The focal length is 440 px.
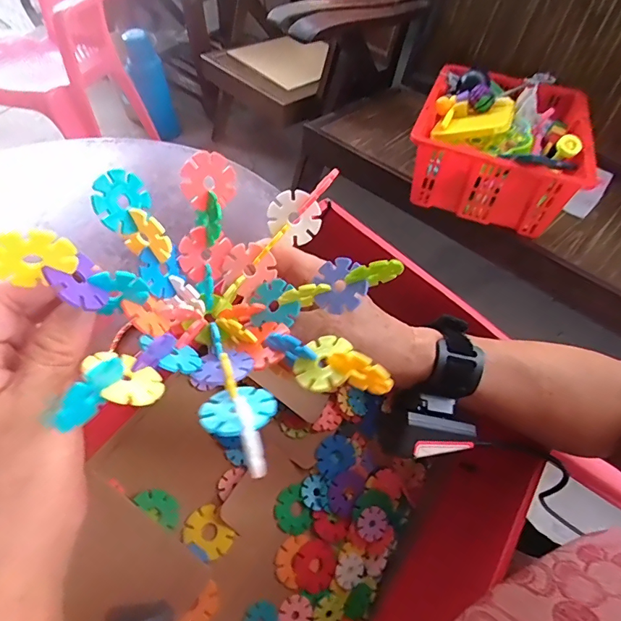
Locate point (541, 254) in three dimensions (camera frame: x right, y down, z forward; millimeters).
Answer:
(454, -110, 854)

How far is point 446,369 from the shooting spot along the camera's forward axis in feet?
0.939

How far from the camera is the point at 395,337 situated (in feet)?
0.908

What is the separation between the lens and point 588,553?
24.7cm

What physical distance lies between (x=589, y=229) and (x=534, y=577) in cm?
89.9

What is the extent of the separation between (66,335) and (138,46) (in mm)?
1497

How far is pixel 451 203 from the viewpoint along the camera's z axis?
2.908 ft

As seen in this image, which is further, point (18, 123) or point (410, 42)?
point (18, 123)

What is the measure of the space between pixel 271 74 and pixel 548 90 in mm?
728

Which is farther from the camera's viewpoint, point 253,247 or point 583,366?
point 583,366

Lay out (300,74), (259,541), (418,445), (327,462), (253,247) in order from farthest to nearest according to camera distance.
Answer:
(300,74)
(327,462)
(259,541)
(418,445)
(253,247)

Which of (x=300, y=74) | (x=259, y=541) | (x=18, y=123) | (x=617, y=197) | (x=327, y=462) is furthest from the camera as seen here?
(x=18, y=123)

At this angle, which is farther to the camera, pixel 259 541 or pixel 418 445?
pixel 259 541

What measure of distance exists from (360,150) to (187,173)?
90.0 centimetres

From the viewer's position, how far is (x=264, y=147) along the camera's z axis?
1473 mm

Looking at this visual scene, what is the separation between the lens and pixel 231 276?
0.265 m

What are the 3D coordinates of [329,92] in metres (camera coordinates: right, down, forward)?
(0.054, -0.616, 1.230)

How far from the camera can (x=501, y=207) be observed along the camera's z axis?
0.854m

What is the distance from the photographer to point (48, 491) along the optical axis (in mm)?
174

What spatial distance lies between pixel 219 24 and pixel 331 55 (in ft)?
2.919

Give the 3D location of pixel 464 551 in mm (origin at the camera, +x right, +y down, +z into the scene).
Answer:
(123, 194, 349)

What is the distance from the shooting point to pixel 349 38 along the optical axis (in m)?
1.080

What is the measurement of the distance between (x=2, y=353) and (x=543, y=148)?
1060 millimetres
